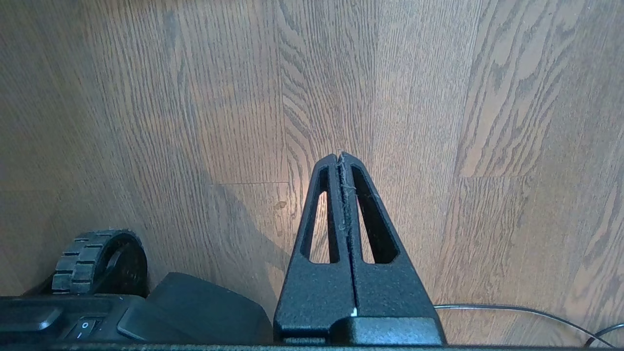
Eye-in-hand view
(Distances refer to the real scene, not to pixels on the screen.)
Going straight from the point at (579,149) to the point at (204,163) covers fifty-five centimetres.
In the real scene, the point at (489,205) and the point at (208,263) are separated by forty-seven centimetres, point to point.
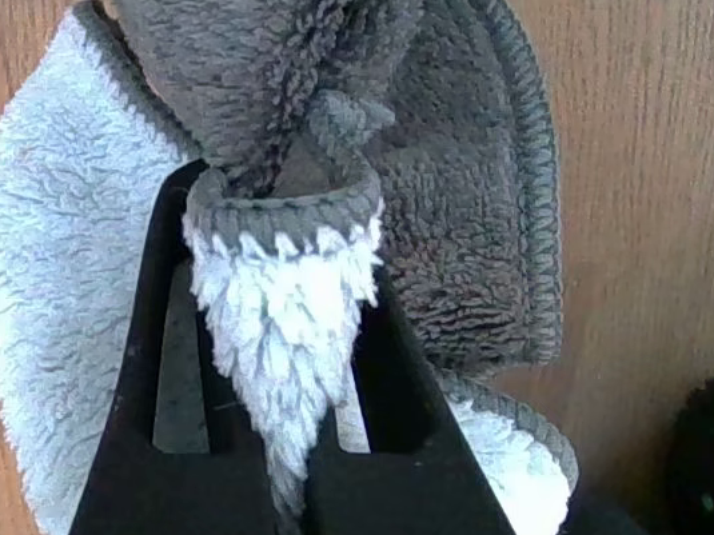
Going straight from the point at (631,151) to the point at (654,2) covers eight centimetres.
In the real scene, the point at (673,55) and the point at (675,231) are separated by ten centimetres, point to point.
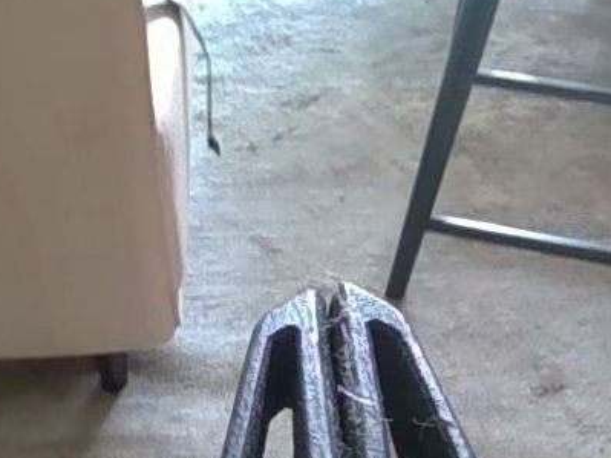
Going straight from the point at (526,13) to the point at (71,314) covers one hundred fifteen centimetres.
In the real scene, the point at (483,284) and the point at (450,282) are separated by four centimetres, point to point.
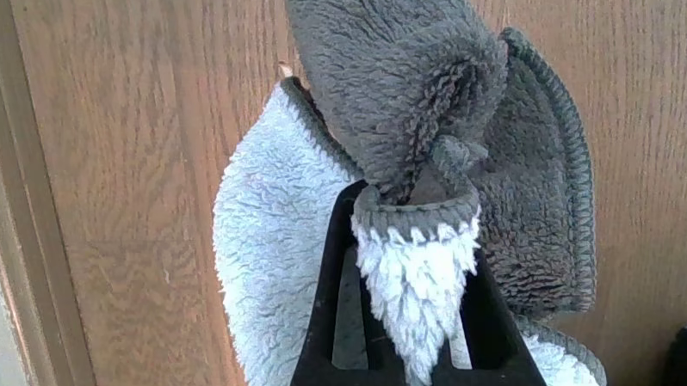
Going straight from the point at (251,77) to the point at (652,21) covers thirty-one centimetres.
In the real scene, the point at (133,22) and the point at (654,92) are separated by forty-one centimetres, point to point.
